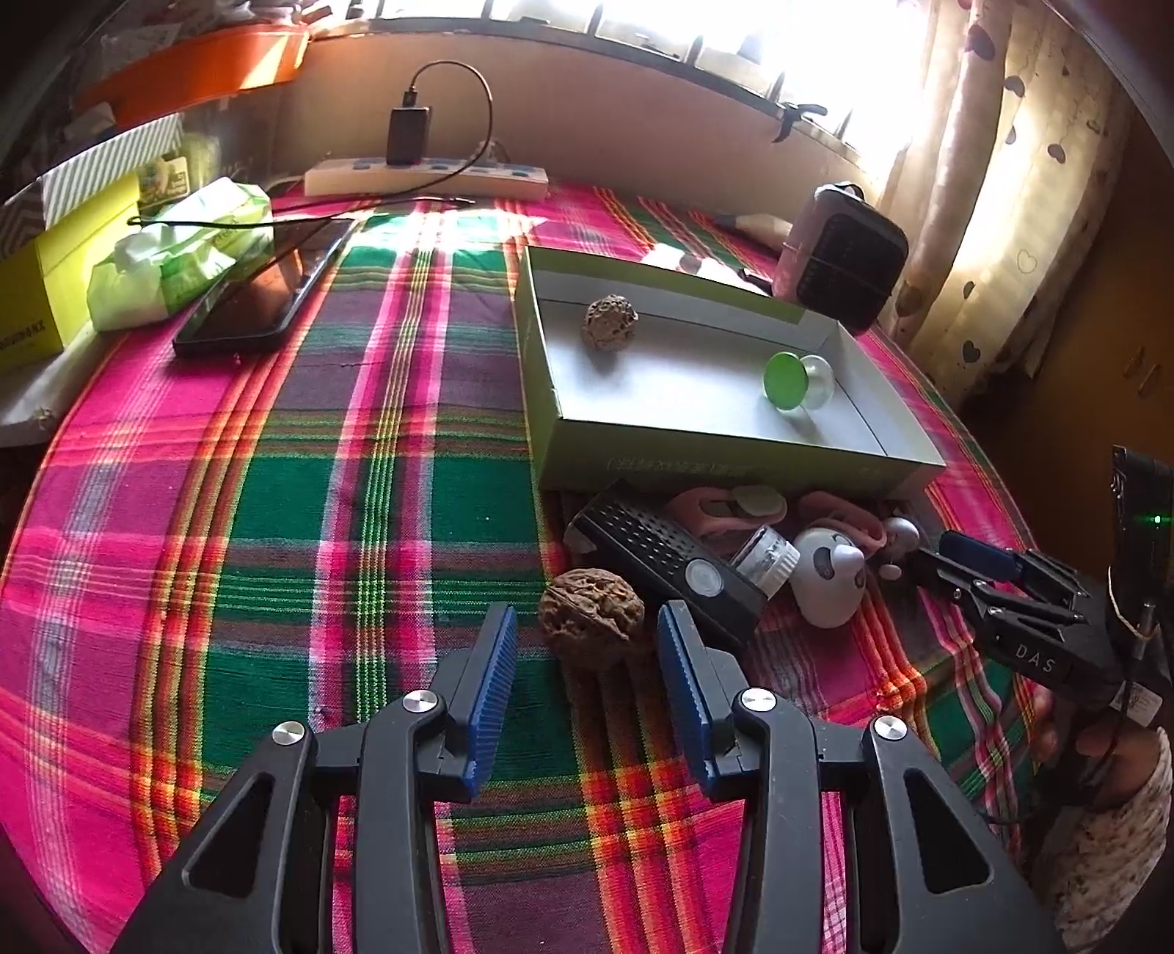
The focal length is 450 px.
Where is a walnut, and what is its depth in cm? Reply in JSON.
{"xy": [588, 610], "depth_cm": 11.7}
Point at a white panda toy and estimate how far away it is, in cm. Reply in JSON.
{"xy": [829, 574], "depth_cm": 15.4}
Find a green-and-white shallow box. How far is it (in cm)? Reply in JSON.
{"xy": [670, 412], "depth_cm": 21.4}
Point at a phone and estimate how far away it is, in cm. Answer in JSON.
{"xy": [246, 312], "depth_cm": 18.1}
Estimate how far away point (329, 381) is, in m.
0.173
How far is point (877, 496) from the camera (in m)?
0.214
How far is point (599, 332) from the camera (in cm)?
21.3
